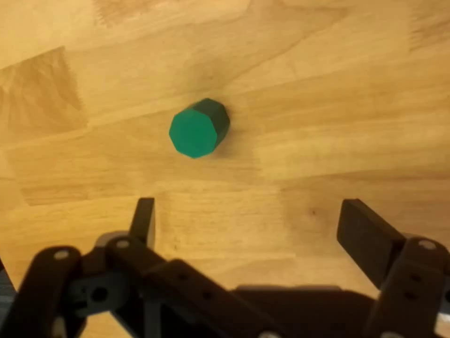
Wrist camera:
**Question:** How wide is the green octagonal block at x=193, y=132 where the fingers would close on it?
A. 5.1 centimeters B. 10.4 centimeters C. 2.5 centimeters D. 21.1 centimeters
**Answer:** A

